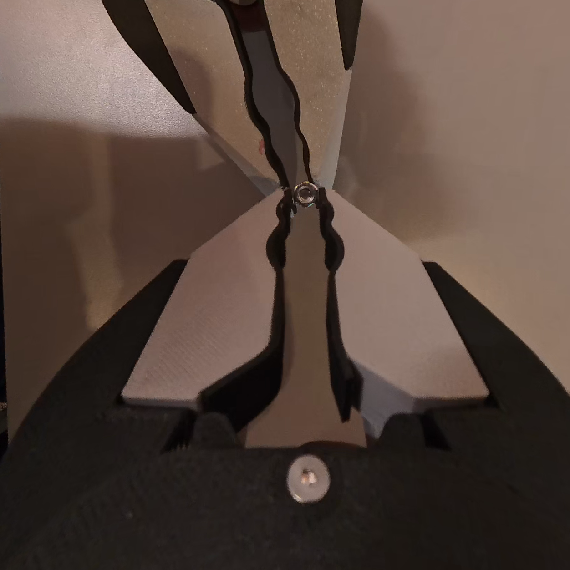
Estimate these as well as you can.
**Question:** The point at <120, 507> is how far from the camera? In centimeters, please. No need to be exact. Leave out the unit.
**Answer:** 5

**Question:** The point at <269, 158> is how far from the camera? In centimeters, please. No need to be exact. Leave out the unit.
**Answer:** 15

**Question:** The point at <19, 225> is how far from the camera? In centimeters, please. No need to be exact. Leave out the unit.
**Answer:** 23

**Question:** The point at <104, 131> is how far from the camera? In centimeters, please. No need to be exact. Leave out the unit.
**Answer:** 22

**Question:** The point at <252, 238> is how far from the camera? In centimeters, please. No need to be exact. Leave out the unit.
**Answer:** 10

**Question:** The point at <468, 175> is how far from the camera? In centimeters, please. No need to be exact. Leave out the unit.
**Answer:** 21

